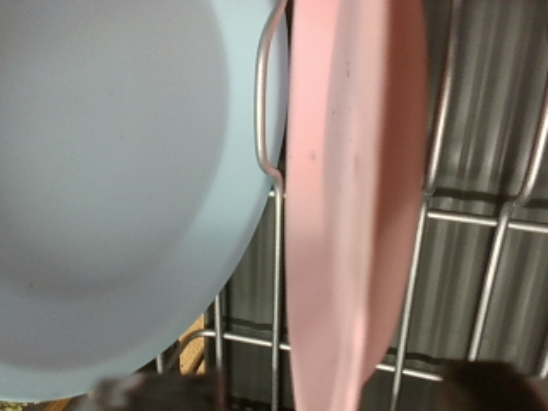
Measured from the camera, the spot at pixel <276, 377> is 26.9 centimetres away.
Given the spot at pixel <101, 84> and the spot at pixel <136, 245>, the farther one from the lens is the spot at pixel <136, 245>.
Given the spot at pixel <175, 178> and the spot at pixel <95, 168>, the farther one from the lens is the spot at pixel <175, 178>.
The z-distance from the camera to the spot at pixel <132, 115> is 17.0 centimetres.
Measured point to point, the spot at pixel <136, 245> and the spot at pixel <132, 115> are 4.5 centimetres apart.
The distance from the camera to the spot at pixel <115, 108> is 16.4 centimetres.
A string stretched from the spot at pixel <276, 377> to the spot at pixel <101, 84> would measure 17.4 centimetres.
